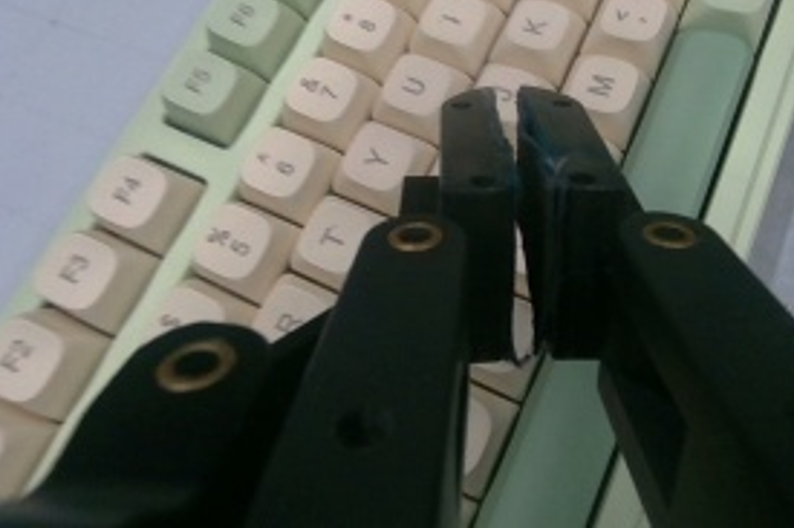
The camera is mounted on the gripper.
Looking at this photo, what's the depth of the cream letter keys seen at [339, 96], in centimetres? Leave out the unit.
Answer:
13.8
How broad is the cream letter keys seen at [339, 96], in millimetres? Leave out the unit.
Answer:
17
